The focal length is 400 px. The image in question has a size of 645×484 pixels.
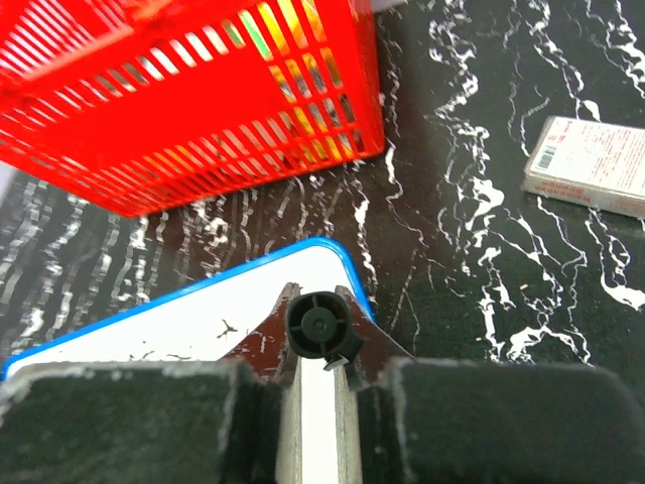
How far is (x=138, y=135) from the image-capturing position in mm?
392

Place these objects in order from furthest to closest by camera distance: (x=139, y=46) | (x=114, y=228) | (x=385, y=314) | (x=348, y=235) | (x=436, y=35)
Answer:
(x=114, y=228)
(x=436, y=35)
(x=348, y=235)
(x=385, y=314)
(x=139, y=46)

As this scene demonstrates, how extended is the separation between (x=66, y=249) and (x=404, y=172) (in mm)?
517

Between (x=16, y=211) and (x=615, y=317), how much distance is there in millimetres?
890

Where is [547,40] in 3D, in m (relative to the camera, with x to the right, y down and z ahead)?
(0.245, -0.228, 0.432)

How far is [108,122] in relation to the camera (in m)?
0.372

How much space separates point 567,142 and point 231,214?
1.201 feet

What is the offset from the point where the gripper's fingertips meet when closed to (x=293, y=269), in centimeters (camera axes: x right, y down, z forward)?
(-1.9, -0.5, 10.0)

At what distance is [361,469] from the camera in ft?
0.220

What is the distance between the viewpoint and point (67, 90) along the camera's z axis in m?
0.334

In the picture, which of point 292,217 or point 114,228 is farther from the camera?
point 114,228

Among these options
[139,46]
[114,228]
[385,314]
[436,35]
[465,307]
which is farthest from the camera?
[114,228]

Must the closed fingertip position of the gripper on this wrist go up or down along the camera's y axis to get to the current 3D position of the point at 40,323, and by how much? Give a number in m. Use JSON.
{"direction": "down", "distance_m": 0.087}

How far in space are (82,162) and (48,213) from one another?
1.016 ft

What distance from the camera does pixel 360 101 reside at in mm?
358

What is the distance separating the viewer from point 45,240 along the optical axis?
0.627 m

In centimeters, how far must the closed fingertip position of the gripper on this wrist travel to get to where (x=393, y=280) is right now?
23.3

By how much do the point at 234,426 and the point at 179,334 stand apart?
0.252m

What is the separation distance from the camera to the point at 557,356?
11.58 inches

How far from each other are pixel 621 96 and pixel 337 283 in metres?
0.343

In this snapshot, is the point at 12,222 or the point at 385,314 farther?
the point at 12,222

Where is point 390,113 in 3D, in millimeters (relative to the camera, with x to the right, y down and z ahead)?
(76, -158, 470)

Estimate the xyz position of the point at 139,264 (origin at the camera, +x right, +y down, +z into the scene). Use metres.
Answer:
(-0.246, 0.024, 0.516)

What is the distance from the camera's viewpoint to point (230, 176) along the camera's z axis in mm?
471

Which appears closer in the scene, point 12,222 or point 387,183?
point 387,183

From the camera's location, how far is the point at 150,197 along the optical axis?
1.656 feet

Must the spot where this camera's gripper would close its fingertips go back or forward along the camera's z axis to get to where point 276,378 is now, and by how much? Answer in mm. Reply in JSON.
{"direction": "back", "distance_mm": 80}
